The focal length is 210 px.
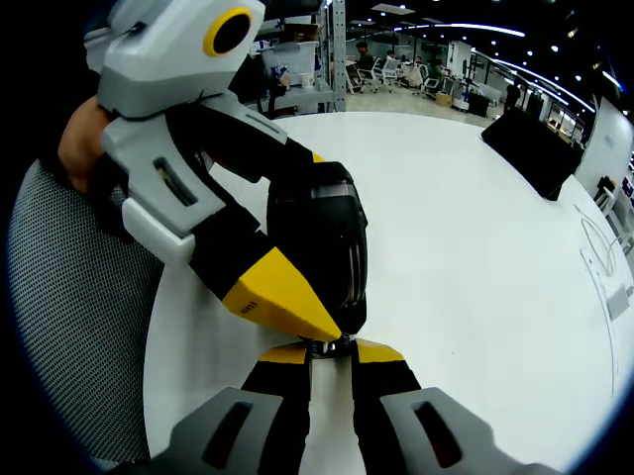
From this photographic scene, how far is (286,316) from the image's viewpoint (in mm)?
73

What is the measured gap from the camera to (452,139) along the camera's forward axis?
12.65 inches

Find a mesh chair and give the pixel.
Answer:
(68,317)

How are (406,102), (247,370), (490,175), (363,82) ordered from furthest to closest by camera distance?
(363,82) > (406,102) > (490,175) > (247,370)

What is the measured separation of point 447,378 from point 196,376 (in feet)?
0.557

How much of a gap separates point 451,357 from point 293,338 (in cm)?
10.8

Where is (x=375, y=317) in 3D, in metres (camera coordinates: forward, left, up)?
(0.132, -0.034, -0.050)

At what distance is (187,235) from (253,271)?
27mm

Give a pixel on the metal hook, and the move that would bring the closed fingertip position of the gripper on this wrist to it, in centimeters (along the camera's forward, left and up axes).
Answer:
(335,345), offset (-1.2, -0.2, 0.1)

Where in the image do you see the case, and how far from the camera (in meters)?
(323, 232), 0.086 meters

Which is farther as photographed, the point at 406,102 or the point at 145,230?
the point at 406,102

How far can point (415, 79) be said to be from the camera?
3.110m

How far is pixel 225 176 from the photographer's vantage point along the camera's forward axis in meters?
0.254

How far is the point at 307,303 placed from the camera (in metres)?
0.077

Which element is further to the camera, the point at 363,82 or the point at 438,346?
the point at 363,82

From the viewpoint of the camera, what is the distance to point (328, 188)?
9.0 centimetres

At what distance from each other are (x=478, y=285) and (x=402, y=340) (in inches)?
3.32

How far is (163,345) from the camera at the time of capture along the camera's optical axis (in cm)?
11.6

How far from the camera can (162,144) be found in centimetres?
6.2

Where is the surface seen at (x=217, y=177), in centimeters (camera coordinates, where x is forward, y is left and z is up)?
(25.6, 15.1, 9.1)
